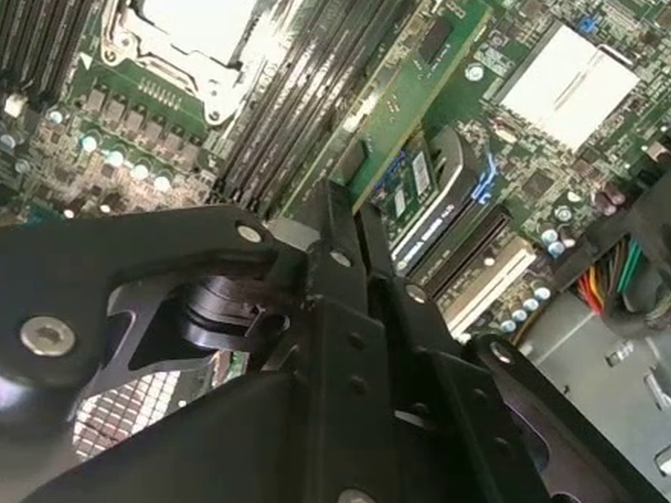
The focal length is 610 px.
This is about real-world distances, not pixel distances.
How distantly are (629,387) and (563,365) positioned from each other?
4.5cm

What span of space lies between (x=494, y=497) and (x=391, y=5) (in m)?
0.23

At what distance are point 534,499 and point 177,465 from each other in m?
0.05

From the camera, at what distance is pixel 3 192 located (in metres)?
0.32

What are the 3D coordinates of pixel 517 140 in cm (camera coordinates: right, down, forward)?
(8.7, -5.3, 29.5)

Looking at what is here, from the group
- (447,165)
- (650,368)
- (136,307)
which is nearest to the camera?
(136,307)

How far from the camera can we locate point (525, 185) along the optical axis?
0.31 meters

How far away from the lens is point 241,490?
7.0 centimetres

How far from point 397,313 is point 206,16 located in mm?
194

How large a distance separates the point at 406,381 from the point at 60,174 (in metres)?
0.27

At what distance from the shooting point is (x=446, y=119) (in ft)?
0.95

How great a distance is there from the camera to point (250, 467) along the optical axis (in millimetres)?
74

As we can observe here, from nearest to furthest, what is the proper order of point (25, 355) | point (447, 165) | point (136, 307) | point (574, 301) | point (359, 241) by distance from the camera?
point (25, 355) < point (136, 307) < point (359, 241) < point (447, 165) < point (574, 301)

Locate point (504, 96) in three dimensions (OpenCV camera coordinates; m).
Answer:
(0.075, -0.069, 0.274)

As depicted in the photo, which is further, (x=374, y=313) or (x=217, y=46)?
(x=217, y=46)

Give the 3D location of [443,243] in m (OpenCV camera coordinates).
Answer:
(0.057, -0.004, 0.327)

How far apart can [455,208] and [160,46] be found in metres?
0.15

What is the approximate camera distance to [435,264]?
334 mm

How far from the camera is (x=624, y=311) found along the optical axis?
275mm

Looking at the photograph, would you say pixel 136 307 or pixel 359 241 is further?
pixel 359 241

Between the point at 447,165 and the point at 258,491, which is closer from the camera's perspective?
the point at 258,491

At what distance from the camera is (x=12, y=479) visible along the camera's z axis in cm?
6.6

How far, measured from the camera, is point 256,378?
0.09m
